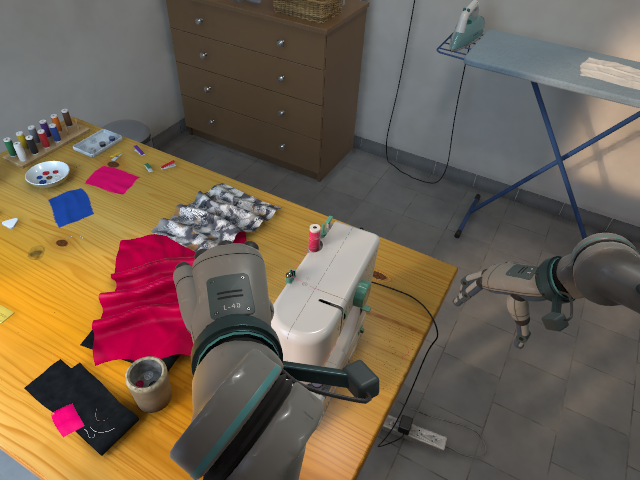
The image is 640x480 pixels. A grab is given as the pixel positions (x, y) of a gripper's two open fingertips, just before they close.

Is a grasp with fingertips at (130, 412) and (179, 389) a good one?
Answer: No

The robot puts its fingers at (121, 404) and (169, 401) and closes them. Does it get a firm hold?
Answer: No

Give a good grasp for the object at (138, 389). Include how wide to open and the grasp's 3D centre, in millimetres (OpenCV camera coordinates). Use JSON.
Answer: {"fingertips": [[128, 401], [175, 380]], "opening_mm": 90, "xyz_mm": [-321, 289, 950]}

